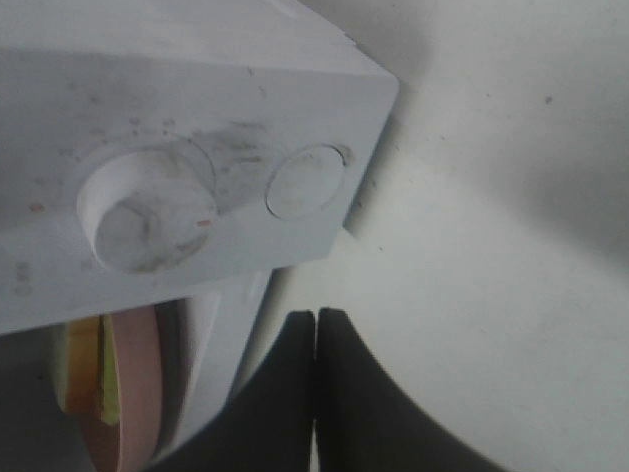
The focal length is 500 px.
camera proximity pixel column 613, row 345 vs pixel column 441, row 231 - pixel column 613, row 345
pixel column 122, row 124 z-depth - 13.6 cm
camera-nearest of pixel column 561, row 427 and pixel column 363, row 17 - pixel column 561, row 427
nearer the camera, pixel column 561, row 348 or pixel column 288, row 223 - pixel column 561, row 348
